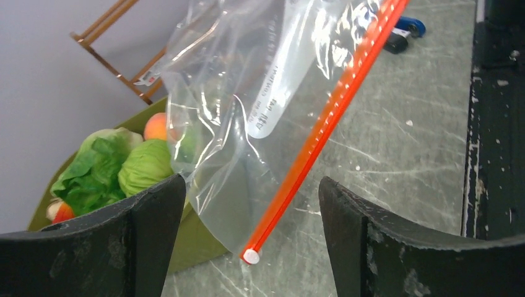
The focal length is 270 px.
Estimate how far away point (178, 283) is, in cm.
45.3
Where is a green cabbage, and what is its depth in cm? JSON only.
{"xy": [86, 187], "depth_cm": 36.7}
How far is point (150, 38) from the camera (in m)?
0.71
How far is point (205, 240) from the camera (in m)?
0.37
